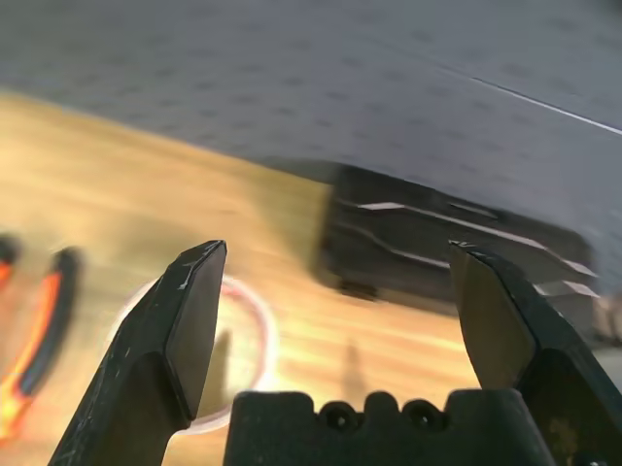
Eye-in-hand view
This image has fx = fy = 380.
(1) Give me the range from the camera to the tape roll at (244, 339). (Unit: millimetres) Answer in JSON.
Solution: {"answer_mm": 234}
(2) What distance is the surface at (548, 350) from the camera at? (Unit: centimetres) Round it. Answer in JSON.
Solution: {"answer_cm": 8}
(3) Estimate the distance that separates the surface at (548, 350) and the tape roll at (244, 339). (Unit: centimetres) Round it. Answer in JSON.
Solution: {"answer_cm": 18}
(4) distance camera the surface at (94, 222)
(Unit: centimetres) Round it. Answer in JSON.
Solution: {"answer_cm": 24}
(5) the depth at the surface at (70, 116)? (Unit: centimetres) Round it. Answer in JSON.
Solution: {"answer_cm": 27}
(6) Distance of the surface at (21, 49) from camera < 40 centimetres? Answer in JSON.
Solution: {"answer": true}
